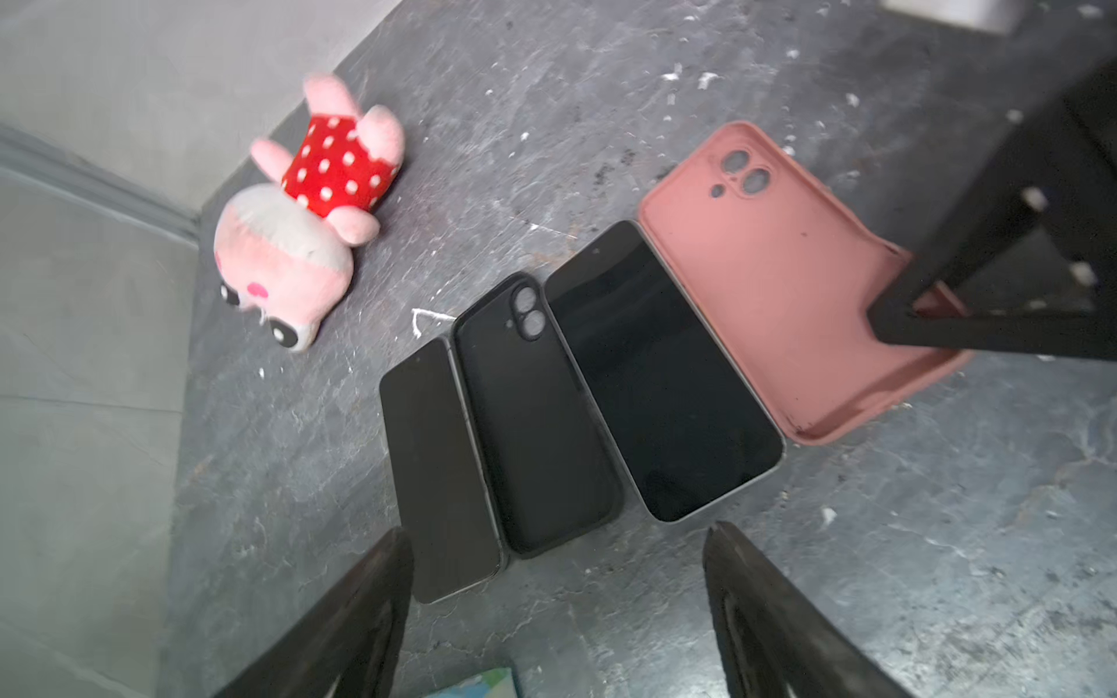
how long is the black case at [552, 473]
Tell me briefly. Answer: close to 154 mm
